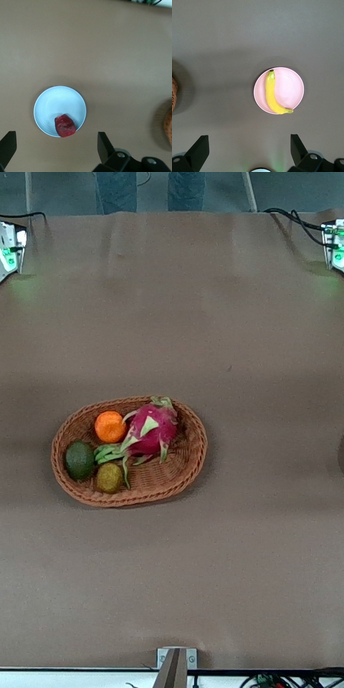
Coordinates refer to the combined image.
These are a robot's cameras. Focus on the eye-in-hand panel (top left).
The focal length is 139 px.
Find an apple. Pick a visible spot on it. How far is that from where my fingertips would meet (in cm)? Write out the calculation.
Where the fingertips would meet: at (56, 140), depth ≈ 16.4 cm
Apple: at (64, 125), depth ≈ 49.2 cm
Ahead = object depth - fingertip depth = 49.2 - 16.4 = 32.8 cm
Right of the fingertips ≈ 0.7 cm
Down from the fingertips ≈ 7.3 cm
Straight-line distance = sqrt(ahead^2 + right^2 + down^2) = sqrt(32.8^2 + 0.7^2 + 7.3^2) = 33.6 cm
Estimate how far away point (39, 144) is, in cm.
55.8
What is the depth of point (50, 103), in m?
0.539
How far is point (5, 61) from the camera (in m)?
0.514
